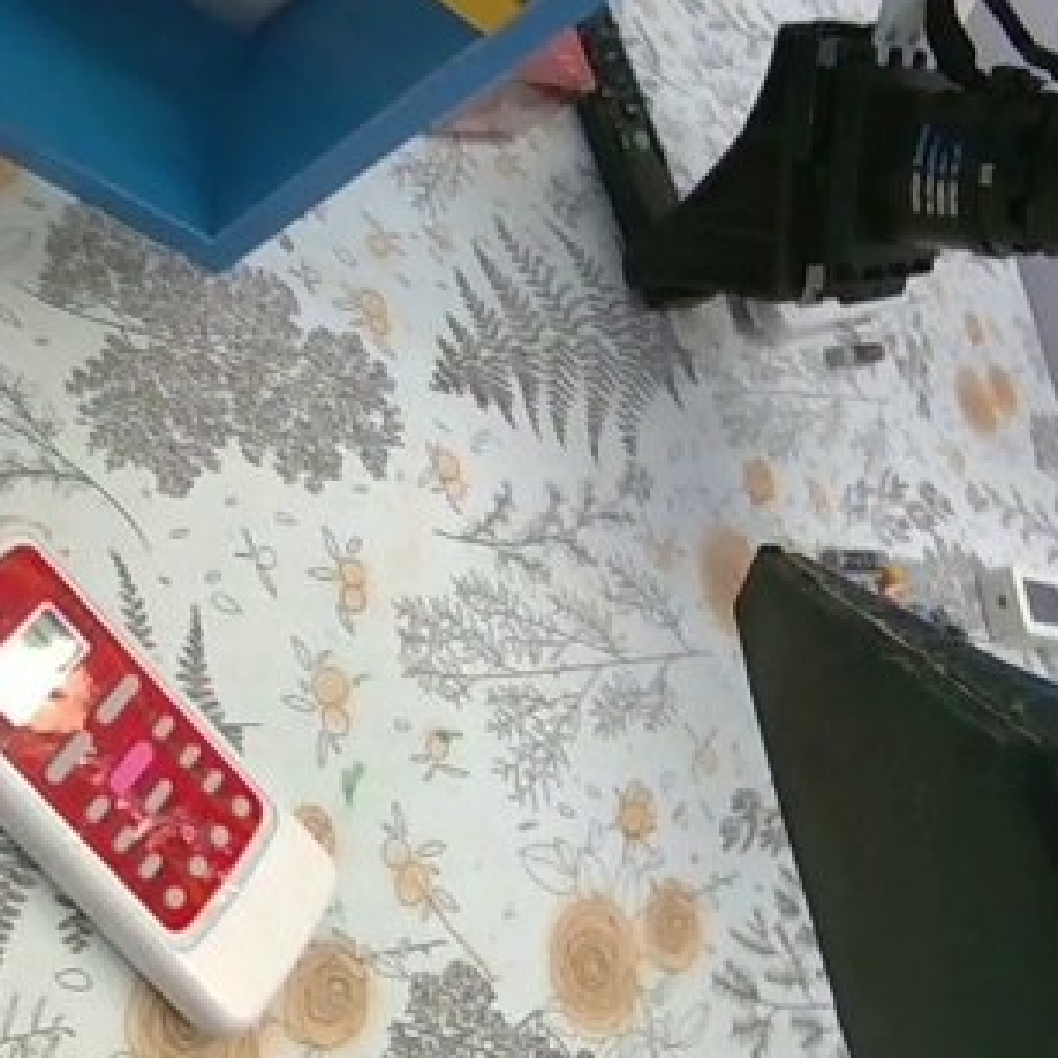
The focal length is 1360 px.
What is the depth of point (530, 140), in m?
0.543
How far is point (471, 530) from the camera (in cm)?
45.0
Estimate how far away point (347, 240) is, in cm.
45.7
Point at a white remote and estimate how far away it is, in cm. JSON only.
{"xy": [115, 783], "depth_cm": 31.9}
